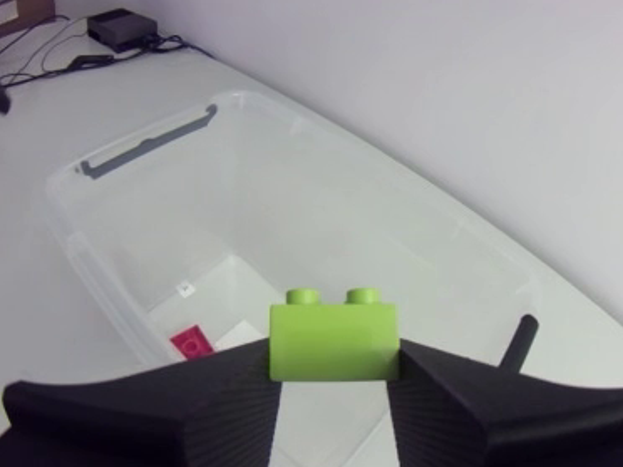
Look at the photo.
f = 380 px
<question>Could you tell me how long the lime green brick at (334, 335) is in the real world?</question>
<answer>3.0 centimeters</answer>
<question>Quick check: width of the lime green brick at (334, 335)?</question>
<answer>1.8 centimeters</answer>
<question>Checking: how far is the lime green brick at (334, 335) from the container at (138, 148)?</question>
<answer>23.1 centimeters</answer>
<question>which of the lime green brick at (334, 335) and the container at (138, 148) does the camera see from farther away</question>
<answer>the container</answer>
